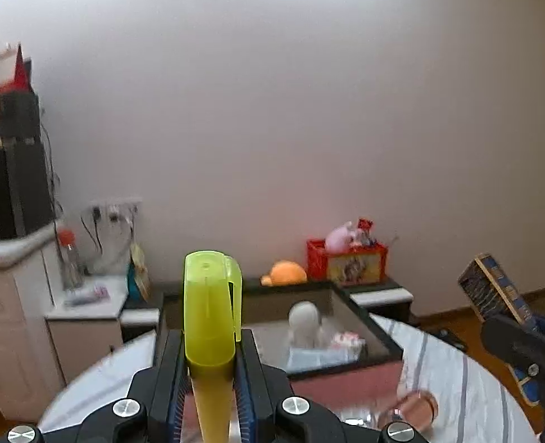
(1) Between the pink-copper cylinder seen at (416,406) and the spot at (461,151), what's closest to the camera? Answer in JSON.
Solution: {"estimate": "pink-copper cylinder seen at (416,406)"}
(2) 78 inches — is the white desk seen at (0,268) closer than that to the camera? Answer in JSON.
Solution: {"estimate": true}
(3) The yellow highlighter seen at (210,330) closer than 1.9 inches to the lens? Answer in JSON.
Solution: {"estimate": false}
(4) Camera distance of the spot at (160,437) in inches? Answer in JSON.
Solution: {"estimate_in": 2.5}
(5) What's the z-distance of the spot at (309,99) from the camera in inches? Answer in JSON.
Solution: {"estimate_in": 58.8}
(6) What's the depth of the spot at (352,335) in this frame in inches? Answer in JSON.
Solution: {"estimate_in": 17.5}
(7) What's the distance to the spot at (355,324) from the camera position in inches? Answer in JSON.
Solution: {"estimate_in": 18.5}
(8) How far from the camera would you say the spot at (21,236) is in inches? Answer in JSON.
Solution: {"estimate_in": 40.3}
